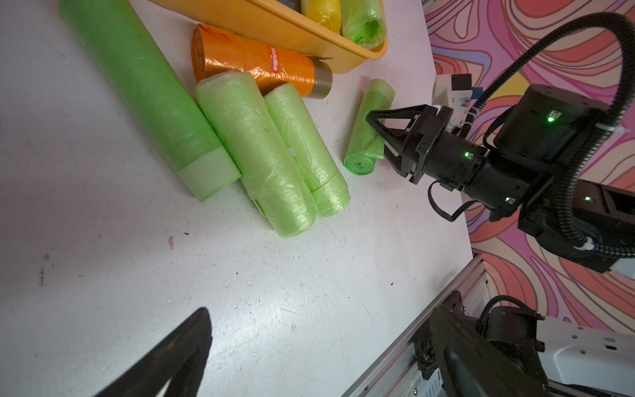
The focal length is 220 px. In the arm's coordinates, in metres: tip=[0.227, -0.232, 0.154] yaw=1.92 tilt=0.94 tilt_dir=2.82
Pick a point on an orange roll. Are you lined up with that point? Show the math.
Orange roll: at (255, 61)
Going straight down, the gripper lands at: (218, 283)
Gap right in the image ≈ 0.003 m
Gap up in the image ≈ 0.187 m
Image right, in the arm's axes = (cos(yaw), sin(yaw)) = (cos(1.92), sin(1.92)) = (-0.342, 0.940)
Image up, in the arm's axes = (-sin(yaw), cos(yaw)) = (-0.940, -0.342)
Move = gap right × image right + gap up × image up = 0.003 × (-0.342, 0.940) + 0.187 × (-0.940, -0.342) = (-0.177, -0.061) m
Goal = tip + move = (0.227, -0.232) + (-0.177, -0.061) = (0.050, -0.293) m
Length of the move = √((-0.177)² + (-0.061)²) = 0.187 m
Lined up (within 0.02 m)? 0.187 ≥ 0.02, so no
